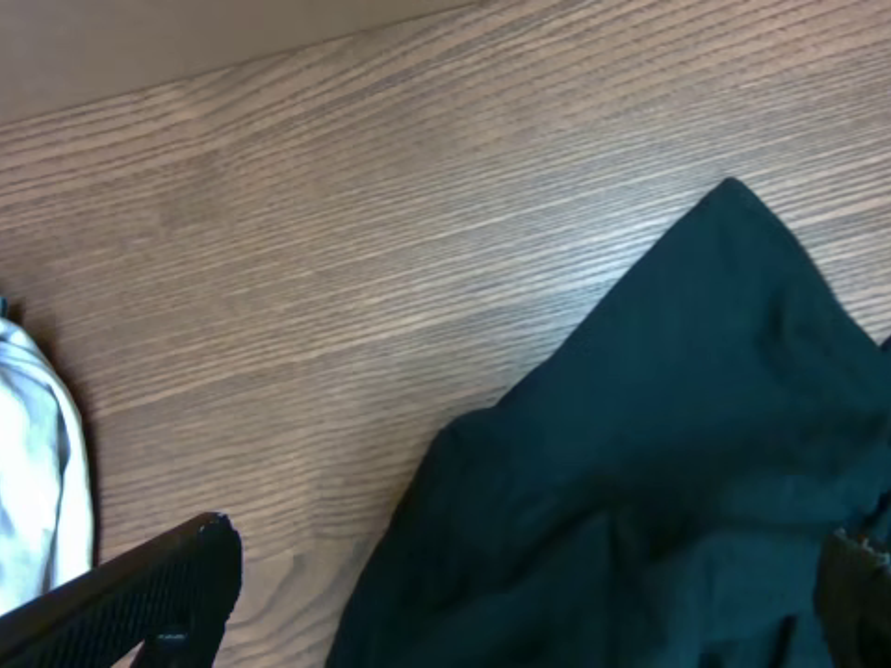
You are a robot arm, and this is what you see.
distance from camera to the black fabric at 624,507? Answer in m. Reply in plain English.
Somewhere near 0.278 metres.
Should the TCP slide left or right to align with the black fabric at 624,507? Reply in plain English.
I'd say right.
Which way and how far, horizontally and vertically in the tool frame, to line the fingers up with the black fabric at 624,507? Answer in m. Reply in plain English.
The gripper should go 0.043 metres to the right and 0.121 metres down.
